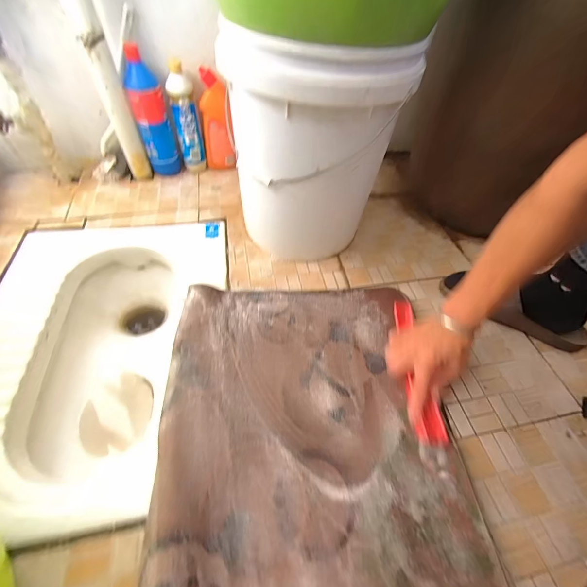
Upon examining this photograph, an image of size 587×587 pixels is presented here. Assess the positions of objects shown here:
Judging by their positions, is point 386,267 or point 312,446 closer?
point 312,446

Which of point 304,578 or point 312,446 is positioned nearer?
point 304,578

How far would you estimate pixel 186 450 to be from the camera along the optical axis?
0.369m

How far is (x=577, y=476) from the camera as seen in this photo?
39.3cm

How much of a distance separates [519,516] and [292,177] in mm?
550

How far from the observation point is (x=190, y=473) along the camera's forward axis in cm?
35.5

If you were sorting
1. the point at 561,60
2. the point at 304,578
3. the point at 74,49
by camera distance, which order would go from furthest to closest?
the point at 74,49 > the point at 561,60 > the point at 304,578

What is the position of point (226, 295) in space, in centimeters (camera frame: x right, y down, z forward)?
(-12.3, 0.3, 53.3)

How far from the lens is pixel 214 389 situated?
429 mm

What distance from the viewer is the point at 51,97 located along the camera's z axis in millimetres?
617

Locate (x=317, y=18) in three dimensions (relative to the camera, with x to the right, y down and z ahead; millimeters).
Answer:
(27, -315, 331)

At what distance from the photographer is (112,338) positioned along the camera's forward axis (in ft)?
1.919

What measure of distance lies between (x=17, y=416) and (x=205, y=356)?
0.848 ft

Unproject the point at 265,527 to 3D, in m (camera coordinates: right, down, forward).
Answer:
(-0.033, 0.278, 0.344)

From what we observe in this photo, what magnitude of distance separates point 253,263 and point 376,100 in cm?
35.4

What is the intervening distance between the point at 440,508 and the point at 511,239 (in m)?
0.335

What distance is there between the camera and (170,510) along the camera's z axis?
12.59 inches

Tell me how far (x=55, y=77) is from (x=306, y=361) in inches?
30.03

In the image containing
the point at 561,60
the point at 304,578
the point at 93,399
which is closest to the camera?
the point at 304,578

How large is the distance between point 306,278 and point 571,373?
48.2cm

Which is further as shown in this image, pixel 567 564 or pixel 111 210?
pixel 111 210

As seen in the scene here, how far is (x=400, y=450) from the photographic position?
404 mm

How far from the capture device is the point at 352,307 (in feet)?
1.782
